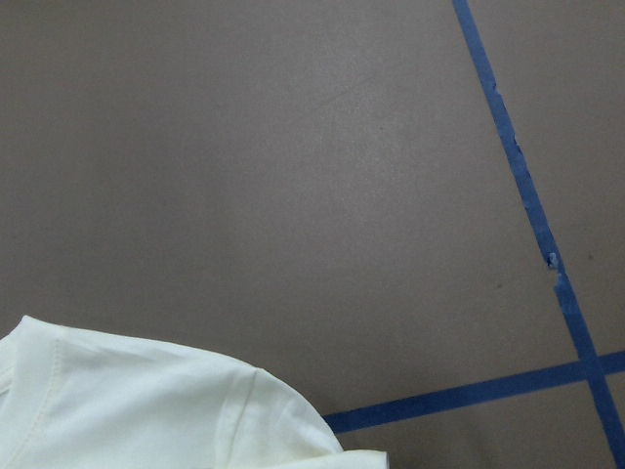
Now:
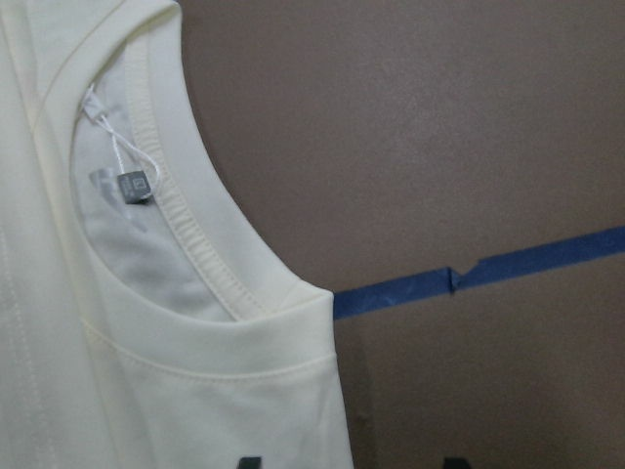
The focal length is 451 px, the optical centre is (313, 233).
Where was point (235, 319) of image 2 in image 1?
out of view
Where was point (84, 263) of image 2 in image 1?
out of view
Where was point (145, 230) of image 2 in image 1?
out of view
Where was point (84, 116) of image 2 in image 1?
out of view
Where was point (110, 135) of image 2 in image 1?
out of view
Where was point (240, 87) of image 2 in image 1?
out of view
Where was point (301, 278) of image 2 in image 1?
out of view
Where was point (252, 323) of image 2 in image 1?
out of view
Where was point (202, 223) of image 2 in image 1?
out of view
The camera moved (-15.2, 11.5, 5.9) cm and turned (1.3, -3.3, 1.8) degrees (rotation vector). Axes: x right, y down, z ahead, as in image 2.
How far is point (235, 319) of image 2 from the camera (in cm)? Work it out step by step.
In image 1: out of view, so can't triangulate
Depth ≈ 17.5 cm
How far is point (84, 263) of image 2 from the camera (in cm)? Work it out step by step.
In image 1: out of view, so can't triangulate
Depth ≈ 19.0 cm
